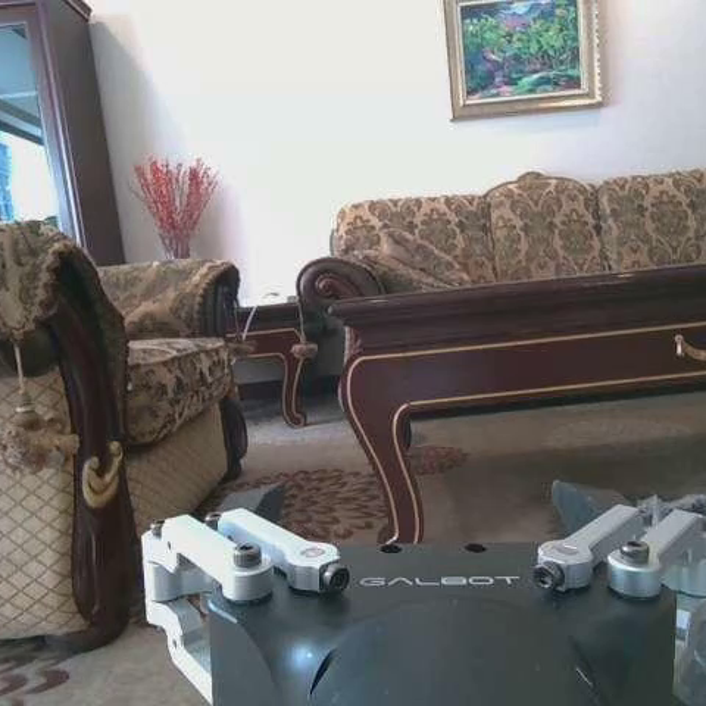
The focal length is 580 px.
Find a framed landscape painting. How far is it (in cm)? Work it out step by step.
Position in the image: (524, 58)
Edge pixels: (449, 59), (598, 54)
Span in pixels = √((598 - 449)² + (59 - 54)²) = 149 px
Actual span ≈ 75.4 cm
Distance from the camera = focal length × actual span / span in pixels = 580 × 75.4 / 149 = 293.5 cm
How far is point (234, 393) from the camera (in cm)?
174.9
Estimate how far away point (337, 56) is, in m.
2.936
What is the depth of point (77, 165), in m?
2.631
